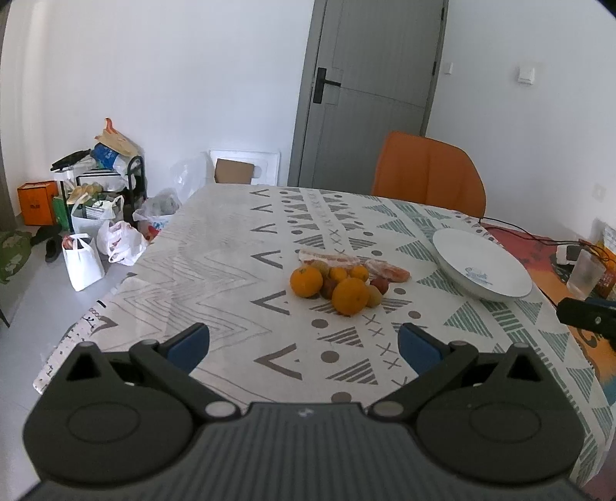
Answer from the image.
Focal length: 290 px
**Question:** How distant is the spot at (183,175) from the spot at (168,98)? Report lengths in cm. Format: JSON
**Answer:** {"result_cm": 53.6}

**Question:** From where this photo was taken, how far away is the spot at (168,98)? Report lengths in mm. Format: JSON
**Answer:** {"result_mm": 1454}

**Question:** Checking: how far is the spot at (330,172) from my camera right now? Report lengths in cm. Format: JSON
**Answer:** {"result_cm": 183.7}

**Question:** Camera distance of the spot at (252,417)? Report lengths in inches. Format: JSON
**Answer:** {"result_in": 2.2}

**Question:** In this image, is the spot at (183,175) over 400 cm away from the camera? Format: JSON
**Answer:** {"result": false}

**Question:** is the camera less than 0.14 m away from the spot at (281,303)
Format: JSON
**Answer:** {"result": false}

